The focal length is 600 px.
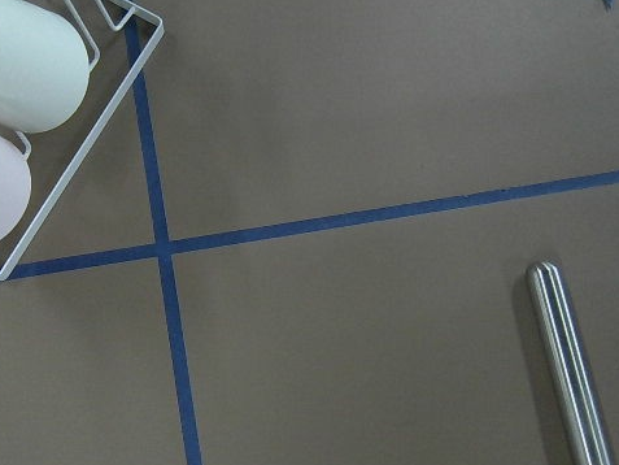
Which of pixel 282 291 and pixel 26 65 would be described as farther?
pixel 282 291

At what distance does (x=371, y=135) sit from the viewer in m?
0.476

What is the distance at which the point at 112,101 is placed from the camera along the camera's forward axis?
44.8 cm

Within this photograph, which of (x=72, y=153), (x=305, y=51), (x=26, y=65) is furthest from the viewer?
(x=305, y=51)

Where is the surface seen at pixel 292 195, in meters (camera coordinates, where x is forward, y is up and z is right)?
(0.457, 0.028, -0.013)

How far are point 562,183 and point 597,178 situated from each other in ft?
0.101

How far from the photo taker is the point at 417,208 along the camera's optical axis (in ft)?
1.535

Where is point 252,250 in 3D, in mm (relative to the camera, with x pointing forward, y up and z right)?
(444, -13, -42)

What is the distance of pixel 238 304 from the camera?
1.426ft

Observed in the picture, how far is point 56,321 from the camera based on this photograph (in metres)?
0.416

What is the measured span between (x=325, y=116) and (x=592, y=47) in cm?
24.0

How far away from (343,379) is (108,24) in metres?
0.318

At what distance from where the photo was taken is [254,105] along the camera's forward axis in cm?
46.9

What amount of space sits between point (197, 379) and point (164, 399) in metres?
0.026

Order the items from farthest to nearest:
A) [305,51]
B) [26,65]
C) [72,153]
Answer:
[305,51] > [72,153] > [26,65]

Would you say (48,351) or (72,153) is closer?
(48,351)

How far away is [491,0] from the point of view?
0.515m

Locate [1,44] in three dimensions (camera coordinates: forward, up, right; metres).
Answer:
(0.296, 0.093, -0.153)

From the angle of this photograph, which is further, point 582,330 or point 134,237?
point 582,330

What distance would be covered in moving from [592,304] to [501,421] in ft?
0.381

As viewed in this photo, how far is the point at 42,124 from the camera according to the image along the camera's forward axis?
1.169ft

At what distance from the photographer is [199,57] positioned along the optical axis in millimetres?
471

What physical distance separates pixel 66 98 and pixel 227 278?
0.164m
